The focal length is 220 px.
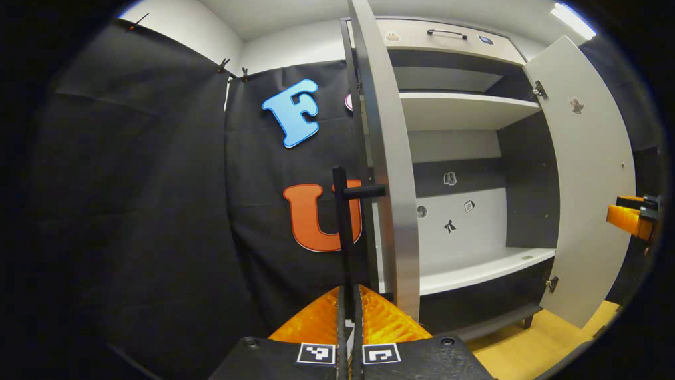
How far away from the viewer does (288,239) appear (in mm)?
707

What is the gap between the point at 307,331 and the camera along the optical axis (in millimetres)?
79

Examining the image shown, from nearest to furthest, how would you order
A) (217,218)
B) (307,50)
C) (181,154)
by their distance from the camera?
(181,154)
(217,218)
(307,50)

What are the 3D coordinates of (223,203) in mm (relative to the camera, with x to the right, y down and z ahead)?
(-374, 46, 624)

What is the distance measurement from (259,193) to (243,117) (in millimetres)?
351

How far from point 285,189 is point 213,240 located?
12.55 inches

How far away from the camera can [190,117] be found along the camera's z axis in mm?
515

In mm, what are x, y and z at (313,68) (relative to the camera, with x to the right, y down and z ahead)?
(-114, -594, 782)

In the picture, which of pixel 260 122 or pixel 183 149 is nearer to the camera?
pixel 183 149

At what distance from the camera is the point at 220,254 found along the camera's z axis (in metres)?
0.556

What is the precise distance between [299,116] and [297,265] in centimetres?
62.6

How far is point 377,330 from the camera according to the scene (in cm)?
7.9

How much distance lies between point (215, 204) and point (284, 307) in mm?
488

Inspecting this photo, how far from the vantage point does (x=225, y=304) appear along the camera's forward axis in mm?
502

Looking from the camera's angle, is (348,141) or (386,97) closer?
(386,97)

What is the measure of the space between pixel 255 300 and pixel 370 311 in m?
0.732

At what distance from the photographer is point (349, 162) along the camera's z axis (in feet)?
2.457

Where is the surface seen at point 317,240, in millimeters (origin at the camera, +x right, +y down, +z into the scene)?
(-70, 199, 717)

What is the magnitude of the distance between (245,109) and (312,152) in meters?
0.353

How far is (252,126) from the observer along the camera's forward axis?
743 millimetres

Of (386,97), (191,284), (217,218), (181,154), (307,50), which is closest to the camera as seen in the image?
(386,97)

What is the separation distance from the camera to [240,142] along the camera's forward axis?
28.15 inches

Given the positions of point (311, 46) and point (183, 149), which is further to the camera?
point (311, 46)
